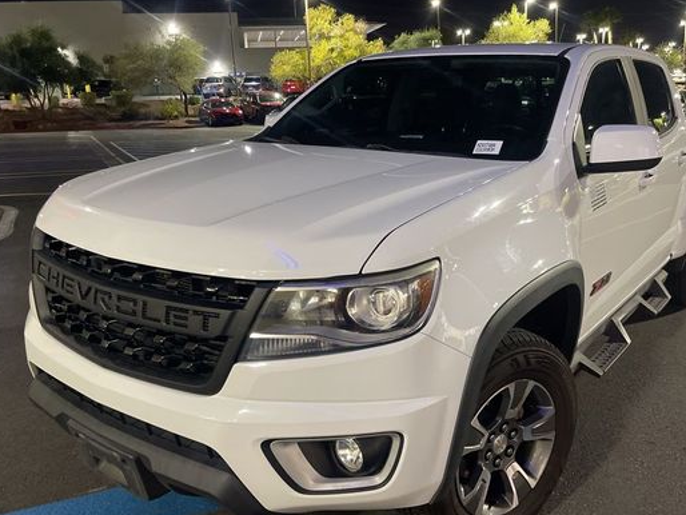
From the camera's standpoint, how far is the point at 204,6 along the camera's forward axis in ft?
256

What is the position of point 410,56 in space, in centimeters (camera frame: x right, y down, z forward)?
(38, -114, 394)

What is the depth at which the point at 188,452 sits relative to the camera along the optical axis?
214 centimetres

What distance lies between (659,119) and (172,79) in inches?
1555

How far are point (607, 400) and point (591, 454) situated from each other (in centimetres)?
61

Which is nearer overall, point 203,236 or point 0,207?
point 203,236

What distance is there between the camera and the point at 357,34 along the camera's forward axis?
157 ft

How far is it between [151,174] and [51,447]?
1.51 m

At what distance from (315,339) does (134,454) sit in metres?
0.72

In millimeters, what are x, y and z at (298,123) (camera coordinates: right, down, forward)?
(-253, -763, 3960)

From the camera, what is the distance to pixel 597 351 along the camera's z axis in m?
3.60

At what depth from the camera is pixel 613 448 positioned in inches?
129

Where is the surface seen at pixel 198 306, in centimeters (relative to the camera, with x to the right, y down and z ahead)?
(-42, 14, 206)

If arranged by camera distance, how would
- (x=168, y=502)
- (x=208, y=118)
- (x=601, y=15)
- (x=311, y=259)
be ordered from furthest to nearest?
(x=601, y=15)
(x=208, y=118)
(x=168, y=502)
(x=311, y=259)

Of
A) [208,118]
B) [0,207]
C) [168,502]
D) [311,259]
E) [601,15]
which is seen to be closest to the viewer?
[311,259]

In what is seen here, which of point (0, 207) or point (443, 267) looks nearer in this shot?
point (443, 267)

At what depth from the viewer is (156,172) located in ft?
9.93

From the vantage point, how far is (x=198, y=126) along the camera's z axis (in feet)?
101

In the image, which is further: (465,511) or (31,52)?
(31,52)

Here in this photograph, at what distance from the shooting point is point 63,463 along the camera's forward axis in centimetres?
334

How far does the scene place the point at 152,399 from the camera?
7.06ft

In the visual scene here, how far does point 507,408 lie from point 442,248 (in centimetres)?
77

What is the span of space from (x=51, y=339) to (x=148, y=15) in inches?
2980
